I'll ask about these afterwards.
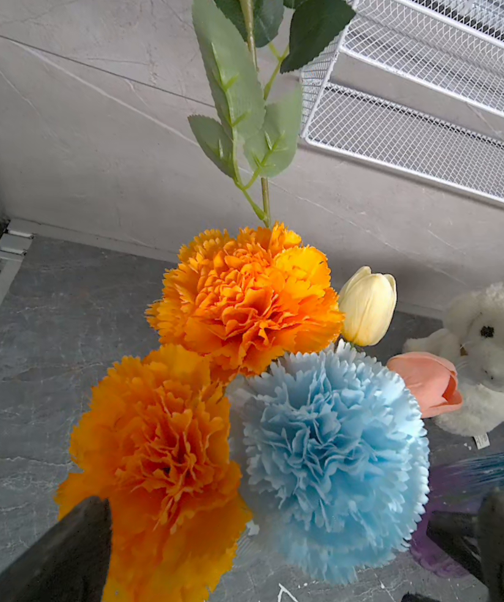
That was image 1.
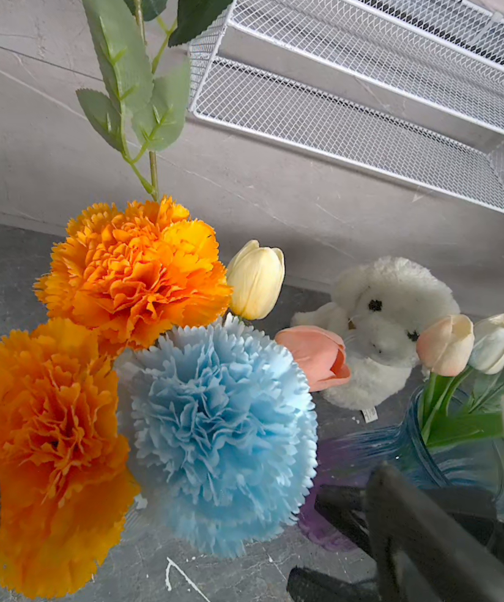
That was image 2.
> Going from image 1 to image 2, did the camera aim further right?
yes
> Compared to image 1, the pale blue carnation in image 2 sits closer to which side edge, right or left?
left
